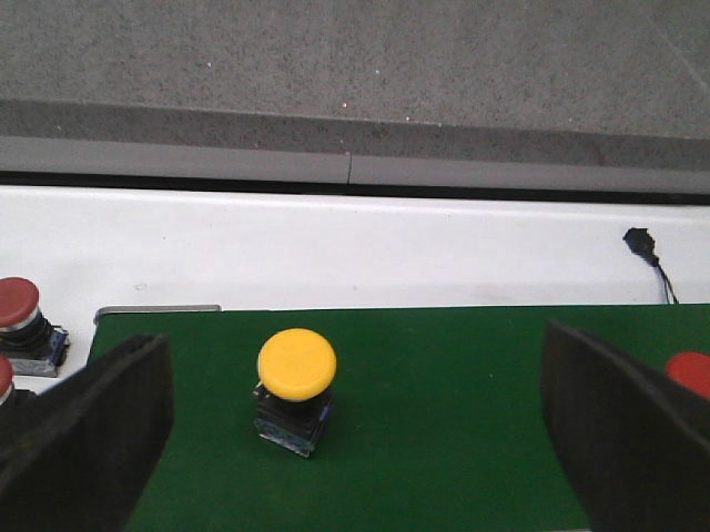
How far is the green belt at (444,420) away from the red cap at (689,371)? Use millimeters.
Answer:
They're about 136 millimeters apart.
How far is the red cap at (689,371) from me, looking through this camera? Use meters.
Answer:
0.293 meters or so.
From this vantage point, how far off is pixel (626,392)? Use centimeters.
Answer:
It's 7.9 centimeters away.
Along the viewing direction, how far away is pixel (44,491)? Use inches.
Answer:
Roughly 2.5 inches.
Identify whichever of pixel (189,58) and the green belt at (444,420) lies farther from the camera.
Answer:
Probably pixel (189,58).
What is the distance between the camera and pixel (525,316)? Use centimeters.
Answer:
The camera is 38.6 centimeters from pixel (525,316).
